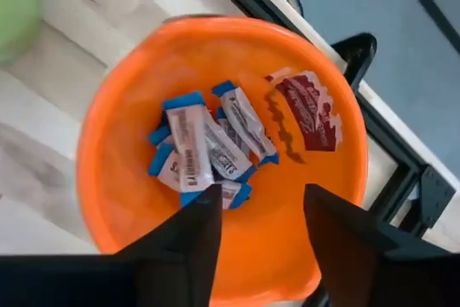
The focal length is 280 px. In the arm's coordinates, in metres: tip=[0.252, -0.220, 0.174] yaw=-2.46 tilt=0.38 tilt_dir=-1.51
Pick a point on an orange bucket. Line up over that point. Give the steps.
Orange bucket: pixel (203, 51)
Going straight down, the gripper lands at: (221, 165)
Error right in the image: about -0.021 m
Error up in the image: about 0.075 m
Image right, in the arm's axes = (cos(yaw), sin(yaw)) = (cos(-2.46), sin(-2.46)) = (-0.777, -0.630)
Image up, in the arm's axes = (-sin(yaw), cos(yaw)) = (0.630, -0.777)
Move = error right * image right + error up * image up = -0.021 * (-0.777, -0.630) + 0.075 * (0.630, -0.777) = (0.064, -0.045) m
Goal = tip + move = (0.252, -0.220) + (0.064, -0.045) = (0.316, -0.265) m
Distance to move = sqrt(0.064^2 + (-0.045)^2) = 0.078 m
Lined up already (within 0.02 m)? 0.078 >= 0.02, so no
